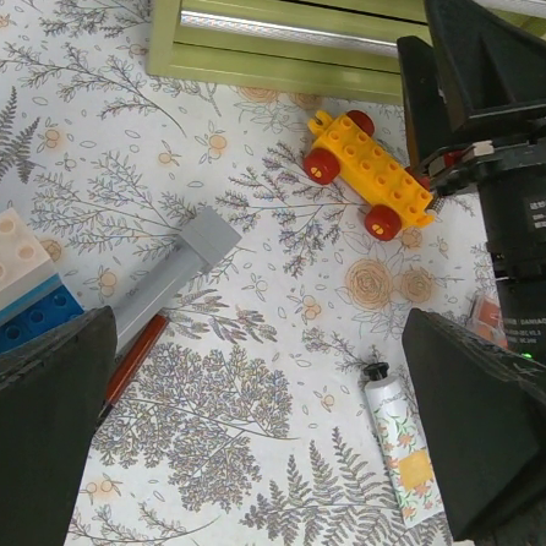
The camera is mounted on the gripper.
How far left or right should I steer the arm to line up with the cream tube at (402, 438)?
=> 9.7 centimetres to the right.
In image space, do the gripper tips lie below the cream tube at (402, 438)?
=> No.
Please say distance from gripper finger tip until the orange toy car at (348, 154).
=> Roughly 26.7 centimetres.
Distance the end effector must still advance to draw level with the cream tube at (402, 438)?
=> Roughly 5.7 centimetres.
